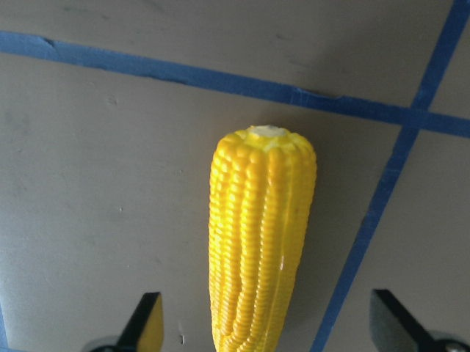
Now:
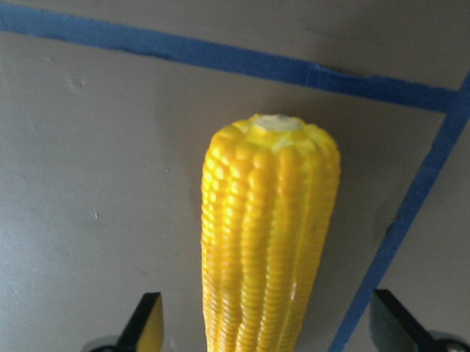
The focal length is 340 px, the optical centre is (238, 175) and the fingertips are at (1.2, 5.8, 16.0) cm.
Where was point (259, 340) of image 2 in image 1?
[255, 307]
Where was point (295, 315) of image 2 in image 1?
[284, 287]
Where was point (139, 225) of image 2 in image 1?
[155, 218]
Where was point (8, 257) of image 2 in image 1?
[43, 246]
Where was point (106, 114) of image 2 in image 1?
[134, 126]
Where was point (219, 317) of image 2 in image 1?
[223, 288]
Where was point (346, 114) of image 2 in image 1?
[323, 126]
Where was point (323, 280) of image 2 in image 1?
[310, 266]
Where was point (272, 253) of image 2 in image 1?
[264, 229]
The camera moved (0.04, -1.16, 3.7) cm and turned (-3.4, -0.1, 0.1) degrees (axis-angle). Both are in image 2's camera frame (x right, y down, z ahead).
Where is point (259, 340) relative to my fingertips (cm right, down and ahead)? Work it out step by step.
Match in image 1: (255, 307)
Lens distortion: small
Without the rotation = (255, 307) rotated by (3.4, 0.1, -0.1) degrees = (255, 284)
Parallax in y = 284 − 340 = -56 px
Pixels from centre = 284 − 175 = 109 px
Depth = (focal length × move down − pixels from centre × move ahead) / parallax = (340 × (-1.16) − 109 × 3.7) / (-56) = (-394.4 − 403.3) / (-56) = -797.7 / (-56) = 14.2 cm
Right of the camera = (x − centre x) × depth / focal length = (259 − 238) × 14.2 / 340 = 0.9 cm
Down from the camera = (y − centre y) × depth / focal length = (340 − 175) × 14.2 / 340 = 6.9 cm
From the fingertips = (right, down, depth) − fingertips = (0.9, 6.9, 14.2) − (1.2, 5.8, 16.0) = (-0.3, 1.1, -1.8) cm
Would closing now pinch that exact spot? yes
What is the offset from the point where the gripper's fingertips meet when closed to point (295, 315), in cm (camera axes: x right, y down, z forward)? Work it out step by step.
Match in image 1: (284, 287)
Lens distortion: small
Without the rotation = (284, 287) rotated by (3.4, 0.1, -0.1) degrees = (284, 265)
Parallax in y = 265 − 315 = -50 px
Pixels from centre = 265 − 175 = 90 px
Depth = (focal length × move down − pixels from centre × move ahead) / parallax = (340 × (-1.16) − 90 × 3.7) / (-50) = (-394.4 − 333) / (-50) = -727.4 / (-50) = 14.5 cm
Right of the camera = (x − centre x) × depth / focal length = (295 − 238) × 14.5 / 340 = 2.4 cm
Down from the camera = (y − centre y) × depth / focal length = (315 − 175) × 14.5 / 340 = 6.0 cm
From the fingertips = (right, down, depth) − fingertips = (2.4, 6.0, 14.5) − (1.2, 5.8, 16.0) = (1.2, 0.2, -1.5) cm
Would closing now pinch that exact spot? yes
